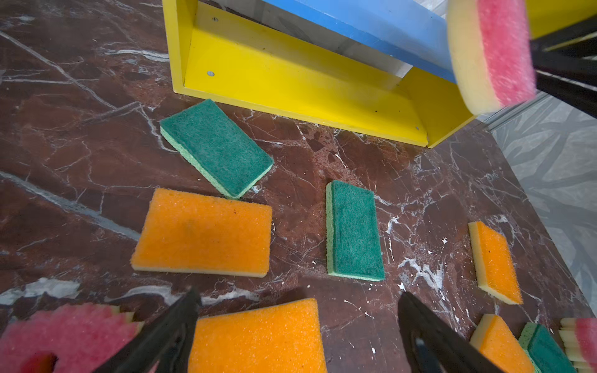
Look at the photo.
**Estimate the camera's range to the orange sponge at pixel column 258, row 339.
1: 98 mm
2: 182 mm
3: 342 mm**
2

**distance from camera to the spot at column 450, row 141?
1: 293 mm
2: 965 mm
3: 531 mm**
3

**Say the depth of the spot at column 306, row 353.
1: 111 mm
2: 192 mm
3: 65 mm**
2

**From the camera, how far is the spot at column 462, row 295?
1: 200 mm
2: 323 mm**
2

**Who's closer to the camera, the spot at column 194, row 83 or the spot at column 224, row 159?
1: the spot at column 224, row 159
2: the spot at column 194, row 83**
1

